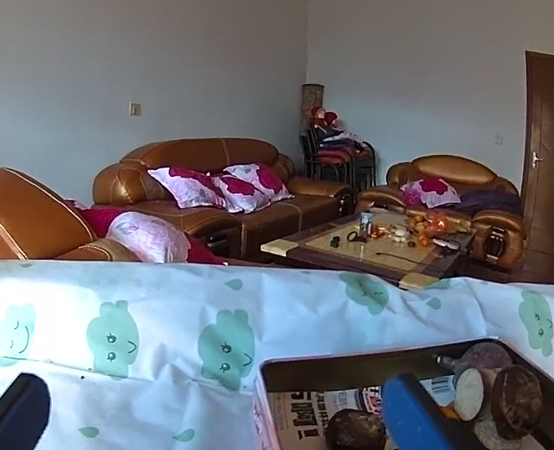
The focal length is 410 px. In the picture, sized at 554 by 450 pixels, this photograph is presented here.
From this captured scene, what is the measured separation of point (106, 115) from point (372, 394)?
8.980 ft

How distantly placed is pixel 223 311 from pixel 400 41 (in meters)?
4.601

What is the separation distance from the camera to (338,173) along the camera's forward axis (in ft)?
13.513

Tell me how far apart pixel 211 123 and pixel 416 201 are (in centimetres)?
191.9

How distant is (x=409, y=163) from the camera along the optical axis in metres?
3.966

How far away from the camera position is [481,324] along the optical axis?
307mm

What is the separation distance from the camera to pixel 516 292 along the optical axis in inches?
13.06

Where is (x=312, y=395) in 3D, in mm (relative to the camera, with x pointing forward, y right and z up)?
(258, 27, -115)

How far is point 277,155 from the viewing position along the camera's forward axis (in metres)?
3.910

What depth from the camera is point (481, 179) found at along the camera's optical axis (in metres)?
3.547

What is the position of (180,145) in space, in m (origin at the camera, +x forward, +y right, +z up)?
(2.910, -0.708, 0.603)

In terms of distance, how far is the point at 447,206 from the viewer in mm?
3298

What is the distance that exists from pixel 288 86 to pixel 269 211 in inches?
86.61

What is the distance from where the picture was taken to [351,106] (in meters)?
4.498

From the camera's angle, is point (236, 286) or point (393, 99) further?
point (393, 99)

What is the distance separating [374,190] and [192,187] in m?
1.885

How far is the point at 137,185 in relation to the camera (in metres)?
2.414

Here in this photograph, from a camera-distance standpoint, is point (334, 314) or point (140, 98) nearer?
point (334, 314)

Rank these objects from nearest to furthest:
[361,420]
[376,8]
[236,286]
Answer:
[361,420]
[236,286]
[376,8]

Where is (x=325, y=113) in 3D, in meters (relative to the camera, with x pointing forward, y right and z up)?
(4.335, 0.560, 1.236)

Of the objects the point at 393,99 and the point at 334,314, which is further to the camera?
the point at 393,99

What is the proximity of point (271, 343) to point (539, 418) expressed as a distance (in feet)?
0.660

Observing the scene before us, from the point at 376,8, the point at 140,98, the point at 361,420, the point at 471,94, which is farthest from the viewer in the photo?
the point at 376,8
